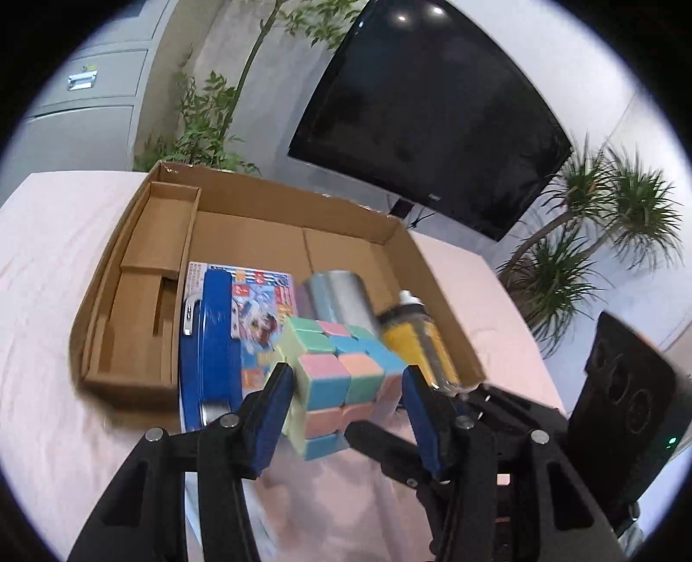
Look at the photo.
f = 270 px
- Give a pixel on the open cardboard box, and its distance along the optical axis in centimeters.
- (242, 242), 36 cm
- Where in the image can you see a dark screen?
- (433, 117)
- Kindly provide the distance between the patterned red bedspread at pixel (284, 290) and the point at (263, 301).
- I can't answer that: there isn't a patterned red bedspread in the photo.
